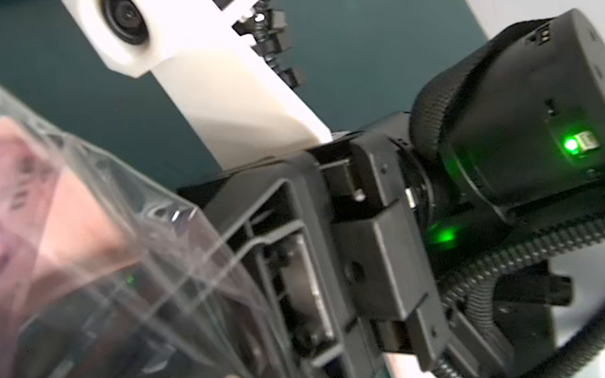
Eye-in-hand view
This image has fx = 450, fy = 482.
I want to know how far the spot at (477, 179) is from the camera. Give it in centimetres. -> approximately 16 cm
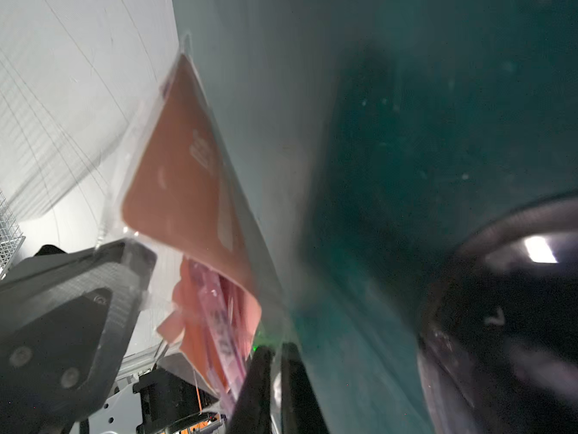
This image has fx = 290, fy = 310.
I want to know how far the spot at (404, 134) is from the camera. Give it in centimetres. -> approximately 8 cm
